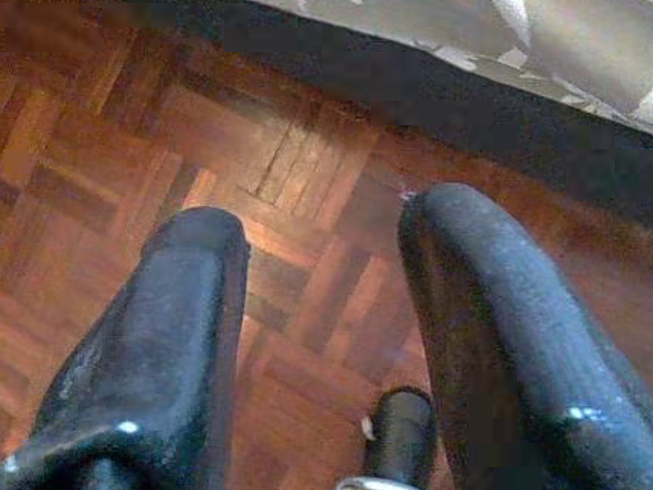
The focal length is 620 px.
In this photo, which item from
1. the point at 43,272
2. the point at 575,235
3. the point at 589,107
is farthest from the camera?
the point at 43,272

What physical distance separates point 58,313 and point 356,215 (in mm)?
399

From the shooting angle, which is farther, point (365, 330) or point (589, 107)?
point (365, 330)

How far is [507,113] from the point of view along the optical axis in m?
0.500

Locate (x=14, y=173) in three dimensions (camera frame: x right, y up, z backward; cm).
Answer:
(-41.0, 9.4, -79.8)

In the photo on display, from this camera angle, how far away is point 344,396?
0.696 meters

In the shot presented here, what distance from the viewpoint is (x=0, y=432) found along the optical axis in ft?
2.548

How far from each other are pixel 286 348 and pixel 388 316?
0.411 feet

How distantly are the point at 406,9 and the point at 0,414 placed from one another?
2.318 feet

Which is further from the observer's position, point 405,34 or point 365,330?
point 365,330

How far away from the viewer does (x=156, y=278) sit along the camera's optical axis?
6.8cm

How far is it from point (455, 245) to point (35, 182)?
81.7cm

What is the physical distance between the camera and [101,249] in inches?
30.09

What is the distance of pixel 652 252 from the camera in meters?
0.651

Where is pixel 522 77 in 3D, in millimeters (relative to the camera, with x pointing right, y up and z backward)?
(135, 116, -428)

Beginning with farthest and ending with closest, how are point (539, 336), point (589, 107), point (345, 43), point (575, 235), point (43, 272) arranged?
point (43, 272) > point (575, 235) > point (345, 43) > point (589, 107) > point (539, 336)

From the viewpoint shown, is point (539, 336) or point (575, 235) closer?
point (539, 336)

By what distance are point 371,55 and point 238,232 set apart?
18.15 inches

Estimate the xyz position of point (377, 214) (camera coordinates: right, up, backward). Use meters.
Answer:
(0.057, 0.035, -0.702)

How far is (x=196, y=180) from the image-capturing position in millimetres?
746

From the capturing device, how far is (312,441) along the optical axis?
2.294ft

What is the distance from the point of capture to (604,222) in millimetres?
659

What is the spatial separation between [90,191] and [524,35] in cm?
58.0
